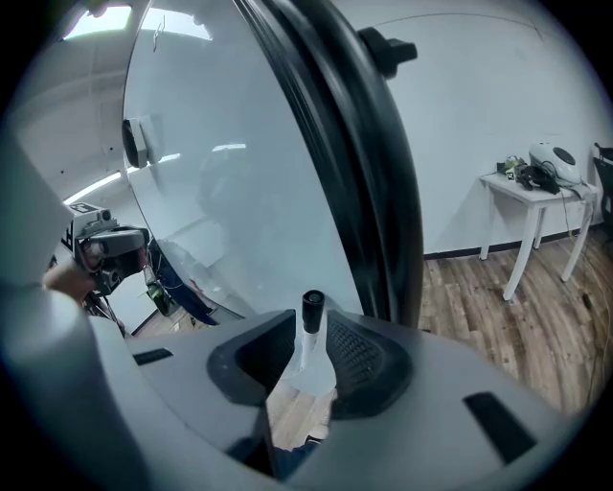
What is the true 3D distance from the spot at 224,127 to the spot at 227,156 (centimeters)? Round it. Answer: Approximately 2 cm.
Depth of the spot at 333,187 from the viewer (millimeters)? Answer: Approximately 65 mm.
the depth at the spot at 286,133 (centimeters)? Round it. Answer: Approximately 6 cm.
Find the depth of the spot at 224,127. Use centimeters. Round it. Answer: Approximately 8 cm.
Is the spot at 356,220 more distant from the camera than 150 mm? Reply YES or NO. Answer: NO.
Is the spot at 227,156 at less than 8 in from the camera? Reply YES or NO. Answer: YES.
